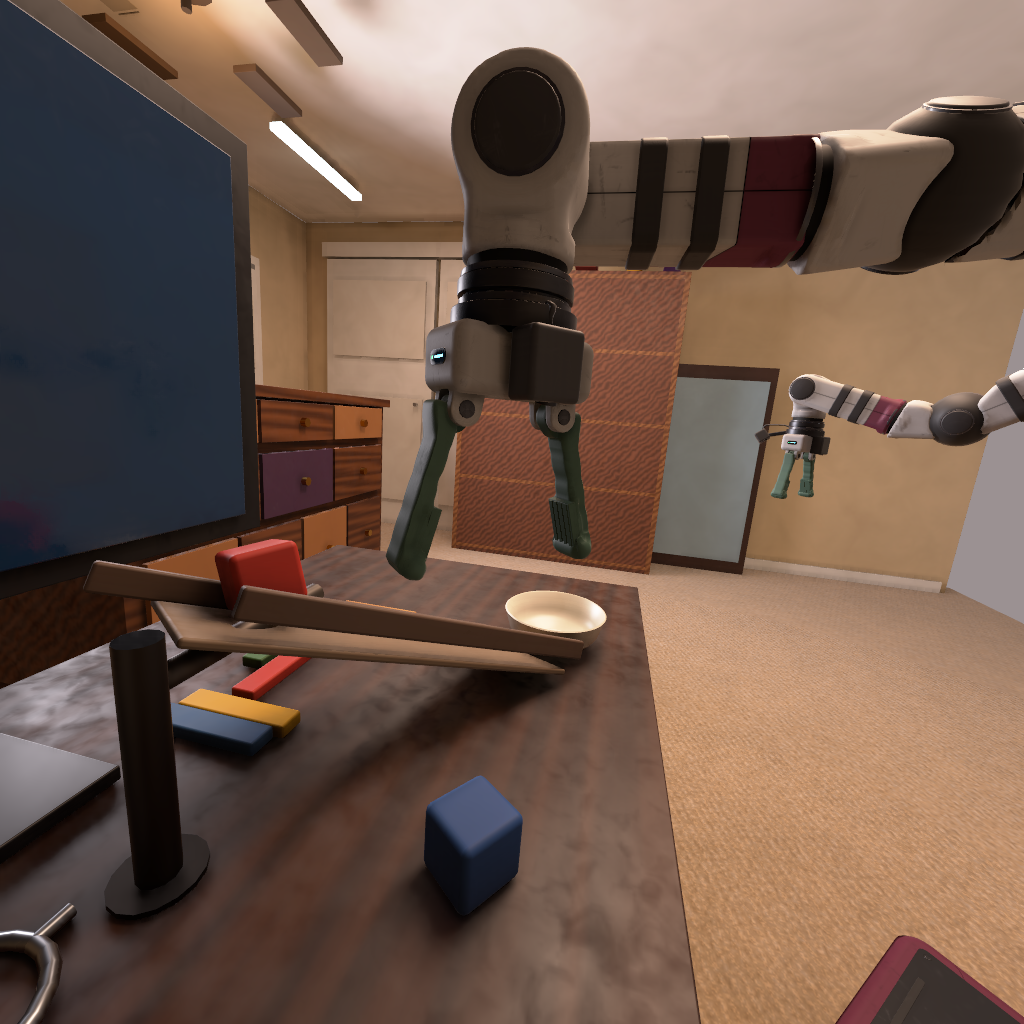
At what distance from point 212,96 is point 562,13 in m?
1.991

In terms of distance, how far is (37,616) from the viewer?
132.4 cm

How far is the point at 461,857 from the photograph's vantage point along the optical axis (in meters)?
0.307

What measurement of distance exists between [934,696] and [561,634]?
2.445 meters

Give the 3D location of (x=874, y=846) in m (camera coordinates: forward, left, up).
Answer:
(1.280, -1.011, -0.933)

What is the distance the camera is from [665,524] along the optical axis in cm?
373.8

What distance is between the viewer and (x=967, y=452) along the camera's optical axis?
3423mm

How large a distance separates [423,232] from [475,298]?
4.476 metres

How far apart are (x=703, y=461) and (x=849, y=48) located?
2.278 meters

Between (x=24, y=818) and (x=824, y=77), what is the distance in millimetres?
3306

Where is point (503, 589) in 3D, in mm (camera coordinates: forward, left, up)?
(931, 17, -157)

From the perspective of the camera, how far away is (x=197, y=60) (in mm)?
2261

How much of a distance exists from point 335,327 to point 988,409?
4510mm

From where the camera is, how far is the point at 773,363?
3.591 meters

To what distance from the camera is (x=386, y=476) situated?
438.5 centimetres

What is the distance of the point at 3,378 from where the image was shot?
340mm

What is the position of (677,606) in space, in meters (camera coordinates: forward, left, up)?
(2.925, -1.055, -0.603)

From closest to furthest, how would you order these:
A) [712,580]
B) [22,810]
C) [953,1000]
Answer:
[22,810]
[953,1000]
[712,580]

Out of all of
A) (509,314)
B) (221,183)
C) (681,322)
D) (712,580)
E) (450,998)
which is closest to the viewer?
(509,314)

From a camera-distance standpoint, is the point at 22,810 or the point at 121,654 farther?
the point at 22,810

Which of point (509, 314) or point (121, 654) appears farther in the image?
point (121, 654)

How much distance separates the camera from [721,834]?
1.280 metres

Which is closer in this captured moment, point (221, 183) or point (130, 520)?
point (130, 520)
